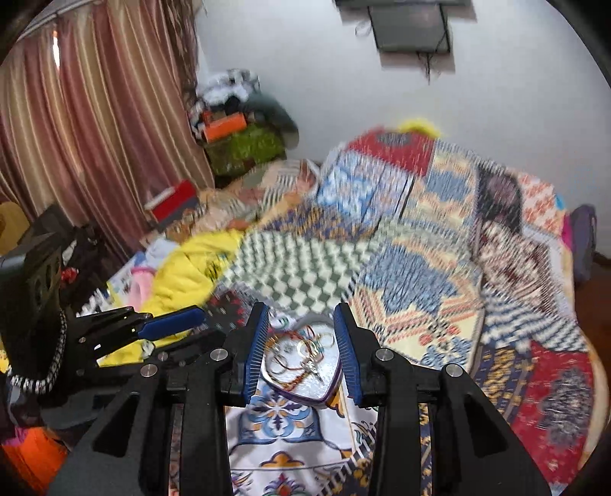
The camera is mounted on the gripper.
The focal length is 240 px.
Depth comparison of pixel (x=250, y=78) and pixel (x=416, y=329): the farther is pixel (x=250, y=78).
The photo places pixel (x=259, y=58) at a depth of 1.3 metres.
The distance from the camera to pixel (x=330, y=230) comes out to 0.5 metres.
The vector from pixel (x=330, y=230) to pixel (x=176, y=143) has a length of 1.6 metres.
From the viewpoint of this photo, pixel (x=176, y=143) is 1.5 metres away.
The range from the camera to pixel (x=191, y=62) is 1.4 metres.
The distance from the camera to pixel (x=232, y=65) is 1.4 metres.
